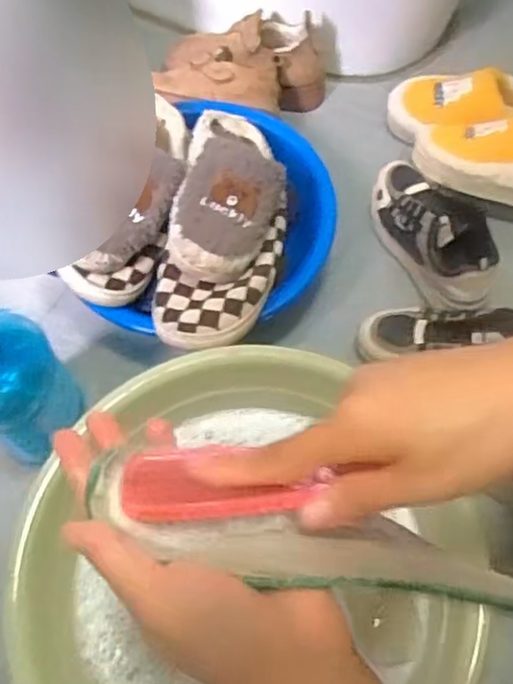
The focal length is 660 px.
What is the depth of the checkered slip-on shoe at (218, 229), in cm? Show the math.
Edge pixels: (242, 116), (188, 349)
True size across the line of sight ≈ 26.7 cm
Apparent size = √((242 − 188)² + (349 − 116)²) = 239 px
Depth = focal length × true size / apparent size = 660 × 26.7 / 239 = 73.7 cm
